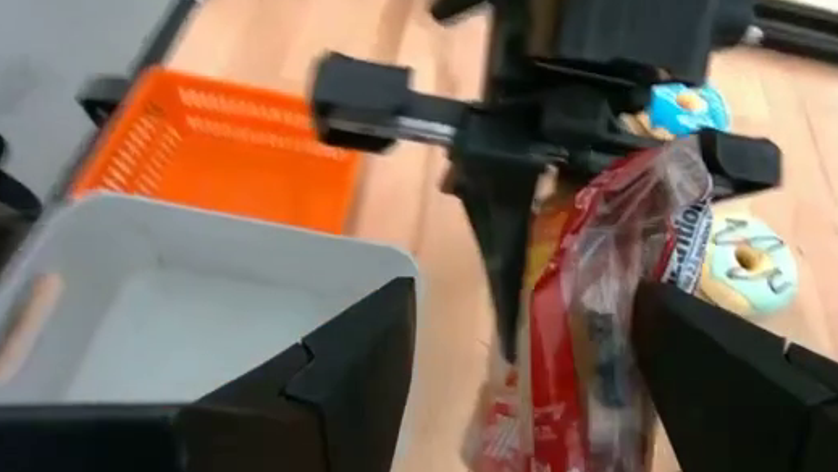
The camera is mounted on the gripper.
From the end effector fingertips to the red popcorn packet at (599, 319) it is 1.6 centimeters.
